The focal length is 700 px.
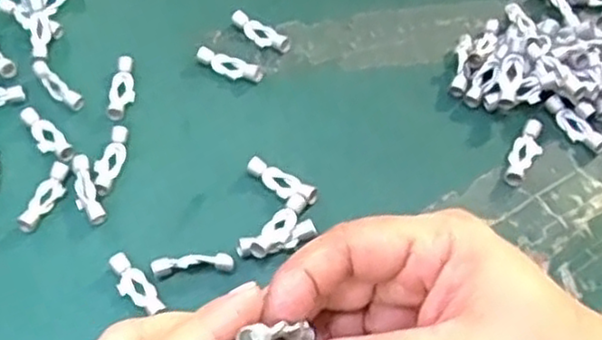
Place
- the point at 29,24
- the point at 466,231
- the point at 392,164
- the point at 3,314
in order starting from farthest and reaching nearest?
the point at 29,24 > the point at 392,164 > the point at 3,314 > the point at 466,231

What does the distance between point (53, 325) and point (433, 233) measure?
18.7 cm

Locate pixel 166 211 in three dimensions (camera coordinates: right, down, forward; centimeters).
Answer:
(-6.6, 2.0, 34.4)

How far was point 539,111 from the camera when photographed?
0.370 m

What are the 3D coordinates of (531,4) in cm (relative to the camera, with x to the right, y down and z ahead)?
(13.3, -9.5, 41.2)

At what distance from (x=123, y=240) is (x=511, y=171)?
192 millimetres

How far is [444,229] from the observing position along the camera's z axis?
23.0 cm

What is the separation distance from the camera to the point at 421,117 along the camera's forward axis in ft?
1.218

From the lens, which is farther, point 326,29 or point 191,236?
point 326,29

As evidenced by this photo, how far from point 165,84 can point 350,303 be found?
0.189 metres

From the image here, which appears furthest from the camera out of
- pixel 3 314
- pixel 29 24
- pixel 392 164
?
pixel 29 24

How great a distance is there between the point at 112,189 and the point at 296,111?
10.2cm

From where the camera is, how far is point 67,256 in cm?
33.3

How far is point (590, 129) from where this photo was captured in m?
0.363

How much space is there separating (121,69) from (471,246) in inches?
9.17

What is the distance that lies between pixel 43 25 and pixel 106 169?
0.336 ft

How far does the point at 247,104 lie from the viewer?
375mm

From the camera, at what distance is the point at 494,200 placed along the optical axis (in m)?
0.348

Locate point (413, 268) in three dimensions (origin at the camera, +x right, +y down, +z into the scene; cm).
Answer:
(3.6, 3.2, 22.9)

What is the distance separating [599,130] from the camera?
1.204 ft

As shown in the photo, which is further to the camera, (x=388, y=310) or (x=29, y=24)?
(x=29, y=24)

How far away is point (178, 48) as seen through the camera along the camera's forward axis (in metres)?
0.396

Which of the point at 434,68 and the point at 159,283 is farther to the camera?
the point at 434,68
